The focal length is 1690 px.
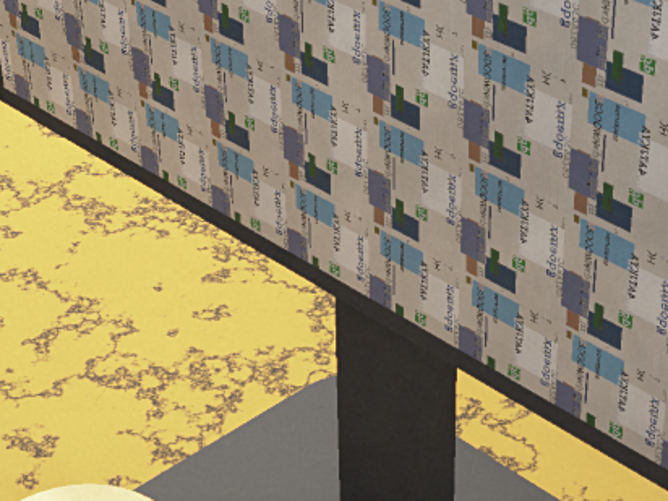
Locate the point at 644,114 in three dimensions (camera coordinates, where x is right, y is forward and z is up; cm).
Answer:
(10.8, 58.1, 4.7)

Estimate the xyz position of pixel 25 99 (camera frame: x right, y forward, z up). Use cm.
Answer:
(-16.3, 90.8, 8.0)

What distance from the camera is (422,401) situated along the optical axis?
0.77m

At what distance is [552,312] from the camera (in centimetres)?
65.9

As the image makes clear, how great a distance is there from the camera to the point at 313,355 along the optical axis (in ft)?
3.19

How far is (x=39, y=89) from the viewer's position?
89.1cm

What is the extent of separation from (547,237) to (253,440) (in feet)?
0.98

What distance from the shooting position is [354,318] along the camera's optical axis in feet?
2.56

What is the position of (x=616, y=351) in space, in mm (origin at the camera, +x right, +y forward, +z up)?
(108, 640, -39)

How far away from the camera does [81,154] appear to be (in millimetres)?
1168

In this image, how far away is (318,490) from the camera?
861mm

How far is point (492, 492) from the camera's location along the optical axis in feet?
2.81

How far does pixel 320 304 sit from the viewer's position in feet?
3.33
